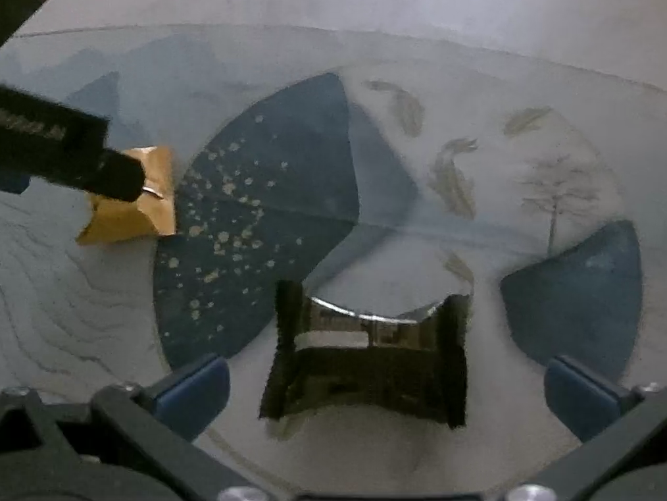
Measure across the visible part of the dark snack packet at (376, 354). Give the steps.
Real size ~ 7.3 cm
Edges: (275, 350), (466, 358)
Size in pixels = sqrt((466 - 275)**2 + (358 - 350)**2) = 191 px
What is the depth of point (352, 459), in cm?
18.2
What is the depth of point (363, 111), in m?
0.270
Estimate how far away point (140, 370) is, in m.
0.198
